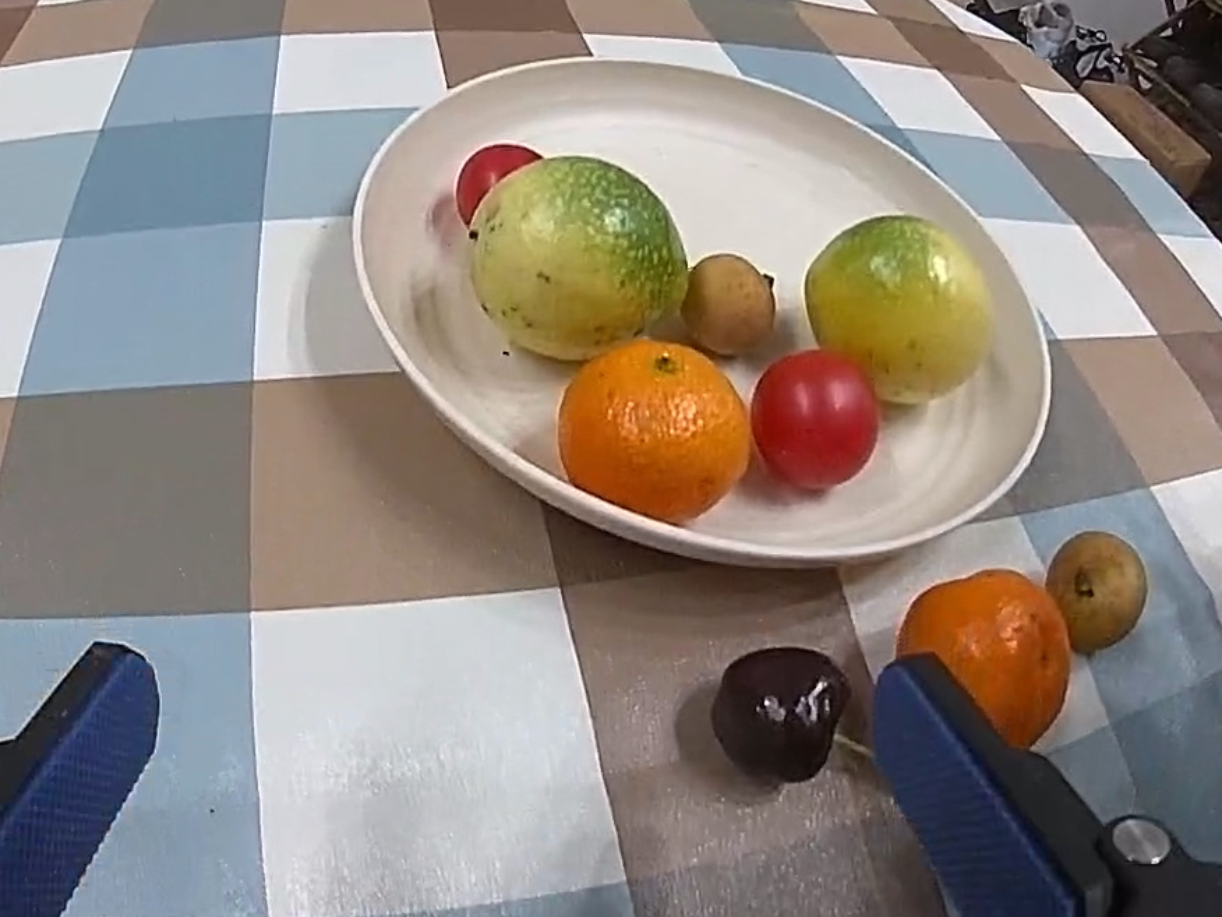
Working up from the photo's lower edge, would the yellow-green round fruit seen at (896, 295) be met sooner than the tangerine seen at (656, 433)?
No.

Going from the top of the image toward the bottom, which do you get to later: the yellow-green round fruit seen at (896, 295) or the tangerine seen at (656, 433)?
The tangerine.

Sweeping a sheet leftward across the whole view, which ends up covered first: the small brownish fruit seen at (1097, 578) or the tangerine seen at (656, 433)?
The small brownish fruit.

